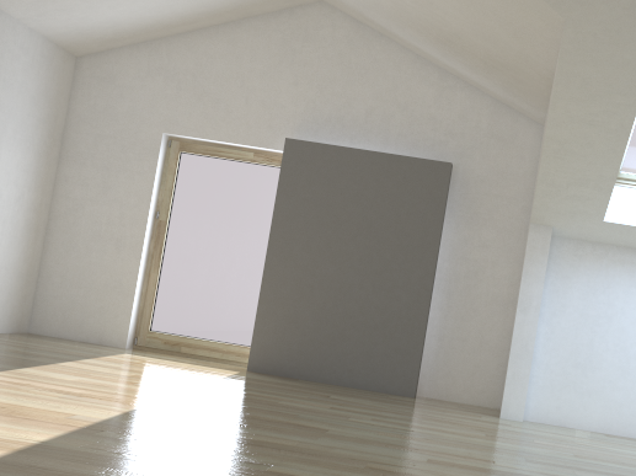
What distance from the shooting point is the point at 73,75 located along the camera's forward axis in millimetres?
11270

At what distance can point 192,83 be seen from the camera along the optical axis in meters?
11.1

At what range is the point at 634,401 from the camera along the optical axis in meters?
9.29

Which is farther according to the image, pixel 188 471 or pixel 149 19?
pixel 149 19

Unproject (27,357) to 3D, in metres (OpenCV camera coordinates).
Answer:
(-2.17, 0.90, 8.56)

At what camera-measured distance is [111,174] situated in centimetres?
1114

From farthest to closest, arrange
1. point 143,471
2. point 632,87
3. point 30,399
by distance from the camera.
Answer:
point 632,87, point 30,399, point 143,471

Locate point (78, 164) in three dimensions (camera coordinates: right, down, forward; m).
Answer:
(-2.34, -0.72, 11.20)

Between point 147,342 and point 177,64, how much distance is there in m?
2.77

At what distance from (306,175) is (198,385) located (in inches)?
113

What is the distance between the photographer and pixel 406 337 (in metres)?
10.2

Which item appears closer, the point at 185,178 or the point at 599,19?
the point at 599,19

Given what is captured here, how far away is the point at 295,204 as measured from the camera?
34.4 feet

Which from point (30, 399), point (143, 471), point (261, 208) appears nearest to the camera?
point (143, 471)

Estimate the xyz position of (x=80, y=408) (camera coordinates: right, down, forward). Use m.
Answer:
(-1.26, 0.92, 6.03)

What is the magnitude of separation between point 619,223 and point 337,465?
4.67 m

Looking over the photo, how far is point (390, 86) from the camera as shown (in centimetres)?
1074

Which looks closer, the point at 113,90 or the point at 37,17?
the point at 37,17

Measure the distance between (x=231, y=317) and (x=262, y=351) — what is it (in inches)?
29.5

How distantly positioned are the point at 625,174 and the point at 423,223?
2057 millimetres

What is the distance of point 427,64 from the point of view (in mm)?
10696

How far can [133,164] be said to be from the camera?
438 inches

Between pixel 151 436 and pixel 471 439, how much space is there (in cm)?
265
